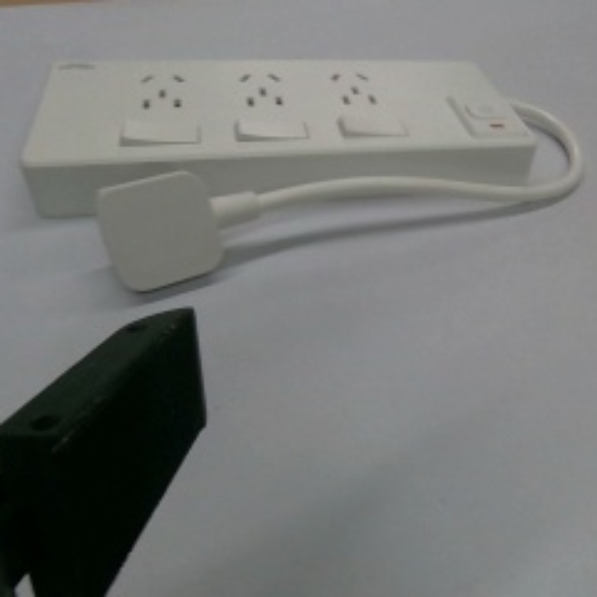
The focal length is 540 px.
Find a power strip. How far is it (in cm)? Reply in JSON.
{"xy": [269, 125], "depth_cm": 22.6}
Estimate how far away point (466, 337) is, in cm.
19.3
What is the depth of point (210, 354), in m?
0.176
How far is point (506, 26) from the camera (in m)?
0.416
